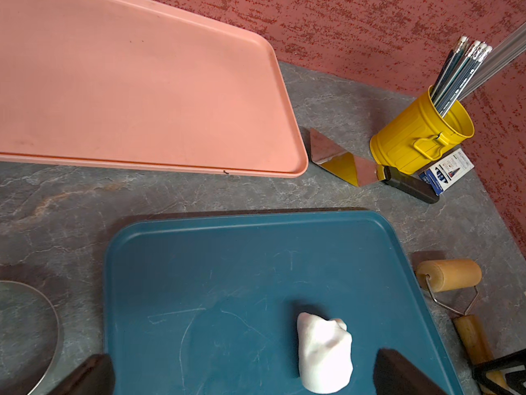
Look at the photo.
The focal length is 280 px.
Input: Assuming identical actual sizes, which would cover more pixels: the wooden cylindrical roller at column 453, row 274 or the dough at column 324, row 337?
Output: The dough
Input: If the image were displayed upside down on a monitor, which of the dough at column 324, row 337 or the wooden cylindrical roller at column 453, row 274 would a viewer see further down the screen?
Output: The wooden cylindrical roller
Input: If something is placed just left of the dough at column 324, row 337 in the picture, is it on the side of the dough at column 324, row 337 that faces the wooden cylindrical roller at column 453, row 274?
Output: No
Input: Suppose a hand passes sideways just in front of the lens, blocking the wooden cylindrical roller at column 453, row 274 later than the dough at column 324, row 337. From which side, right or left, did it enter?
Output: Left
